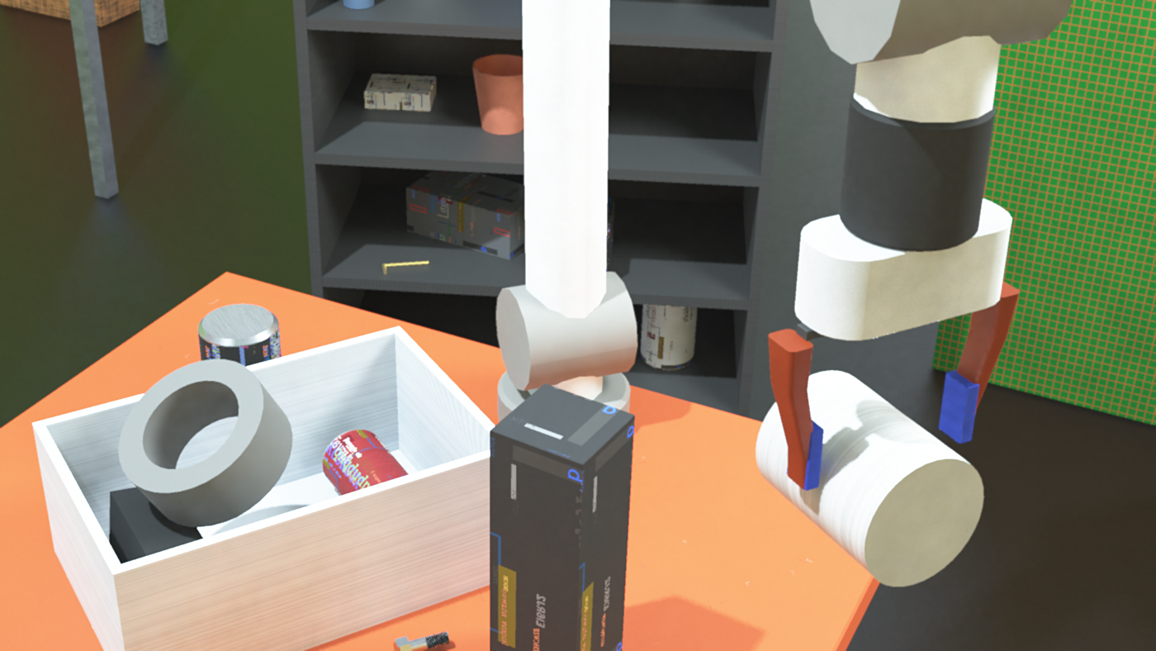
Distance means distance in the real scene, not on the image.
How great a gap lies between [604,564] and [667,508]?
0.816 feet

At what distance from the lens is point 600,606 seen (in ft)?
3.591

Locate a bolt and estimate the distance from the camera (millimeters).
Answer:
(421,642), 1156 millimeters

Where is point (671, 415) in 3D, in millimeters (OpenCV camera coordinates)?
(84, 81, 1441)

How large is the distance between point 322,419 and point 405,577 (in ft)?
0.639

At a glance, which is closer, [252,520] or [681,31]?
[252,520]

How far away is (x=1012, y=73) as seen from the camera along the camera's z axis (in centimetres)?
241.6

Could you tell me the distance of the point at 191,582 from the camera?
3.548 ft

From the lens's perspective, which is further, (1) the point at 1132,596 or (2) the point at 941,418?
(1) the point at 1132,596

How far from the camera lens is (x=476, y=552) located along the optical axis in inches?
47.59

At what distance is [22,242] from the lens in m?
3.011

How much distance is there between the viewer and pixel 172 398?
46.37 inches

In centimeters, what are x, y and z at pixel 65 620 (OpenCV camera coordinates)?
(-37.8, 21.7, 118.4)

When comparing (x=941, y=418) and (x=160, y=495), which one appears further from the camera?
(x=160, y=495)

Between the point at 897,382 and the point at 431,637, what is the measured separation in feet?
5.395

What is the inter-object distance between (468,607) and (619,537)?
17.7 centimetres

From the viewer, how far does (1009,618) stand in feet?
7.095

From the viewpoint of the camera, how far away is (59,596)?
120.6 centimetres
